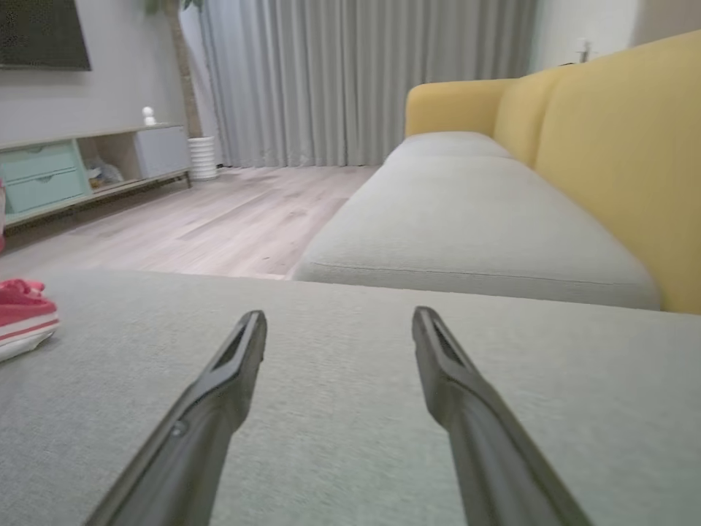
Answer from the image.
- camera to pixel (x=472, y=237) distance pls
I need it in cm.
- Pixel (x=472, y=237) sits 61.3cm from the camera.
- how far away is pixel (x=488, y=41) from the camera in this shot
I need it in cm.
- Pixel (x=488, y=41) sits 317.1cm from the camera.
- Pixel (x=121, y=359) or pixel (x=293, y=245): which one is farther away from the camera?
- Between pixel (x=121, y=359) and pixel (x=293, y=245), the one lying at greater depth is pixel (x=293, y=245).
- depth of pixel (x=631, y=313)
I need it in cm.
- Pixel (x=631, y=313) is at a depth of 35.2cm.
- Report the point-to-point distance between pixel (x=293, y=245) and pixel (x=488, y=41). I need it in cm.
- Taking depth into account, pixel (x=293, y=245) and pixel (x=488, y=41) are 270.7cm apart.
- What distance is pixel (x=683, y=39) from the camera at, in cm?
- The distance from the camera to pixel (x=683, y=39) is 67.3cm.
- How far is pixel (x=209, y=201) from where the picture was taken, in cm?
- The scene depth at pixel (x=209, y=201) is 253.2cm.
